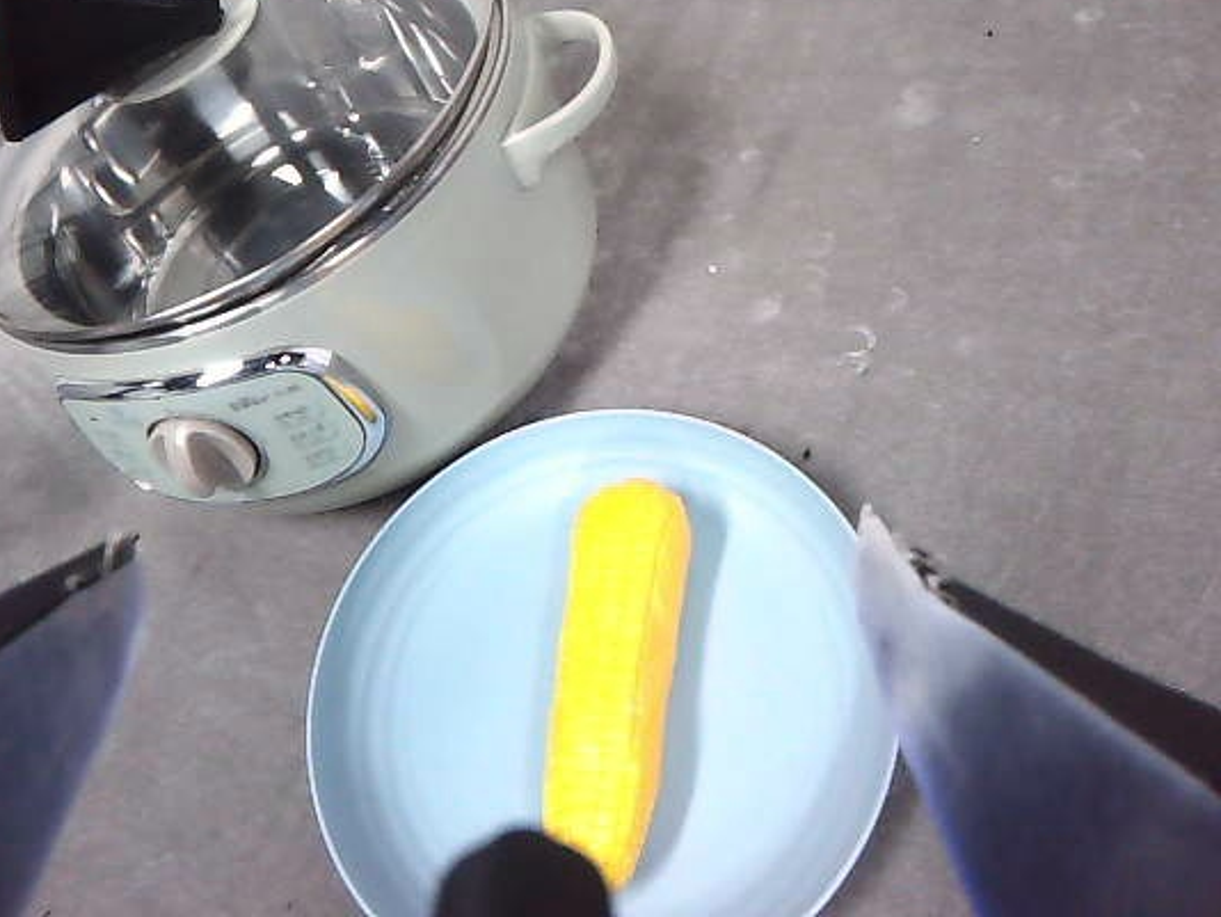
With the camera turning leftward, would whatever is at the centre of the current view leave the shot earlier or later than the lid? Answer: earlier
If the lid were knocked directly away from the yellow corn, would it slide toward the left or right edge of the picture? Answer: left
